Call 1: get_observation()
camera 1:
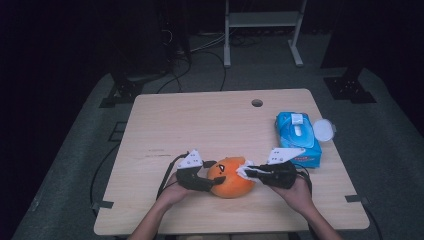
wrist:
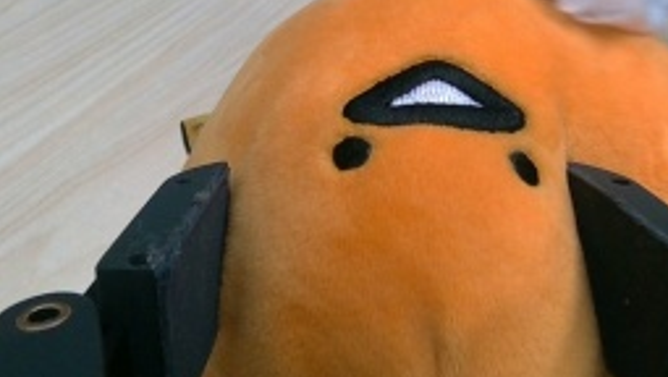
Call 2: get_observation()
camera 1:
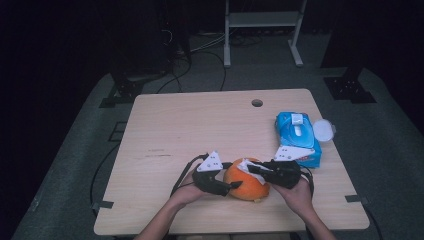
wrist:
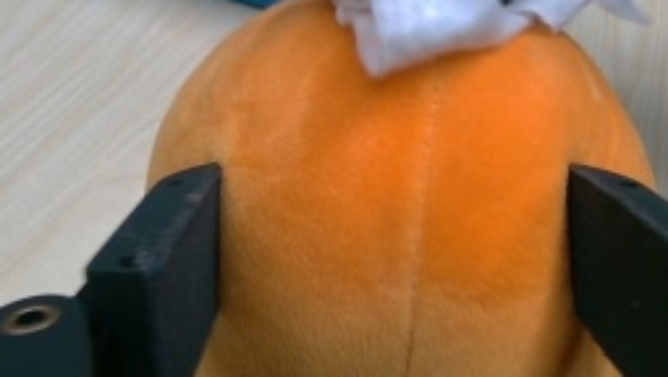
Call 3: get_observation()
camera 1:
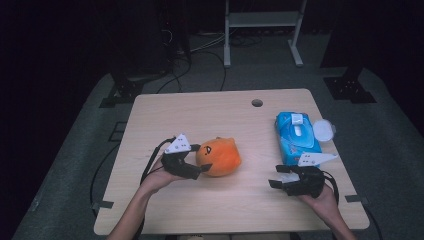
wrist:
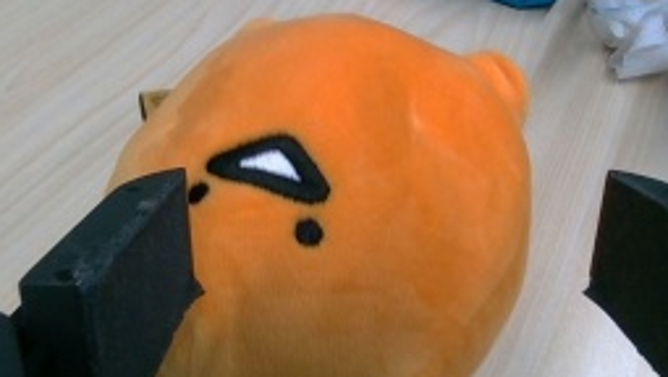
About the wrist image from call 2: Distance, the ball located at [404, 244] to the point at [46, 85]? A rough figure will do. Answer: approx 22 cm
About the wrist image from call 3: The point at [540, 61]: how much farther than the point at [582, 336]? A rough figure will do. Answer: The point at [540, 61] is 10 cm farther back.
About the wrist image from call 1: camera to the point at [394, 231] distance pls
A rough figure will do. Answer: Somewhere near 8 cm.
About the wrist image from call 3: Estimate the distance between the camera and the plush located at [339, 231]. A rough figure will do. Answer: The plush located at [339, 231] sits about 12 cm away.
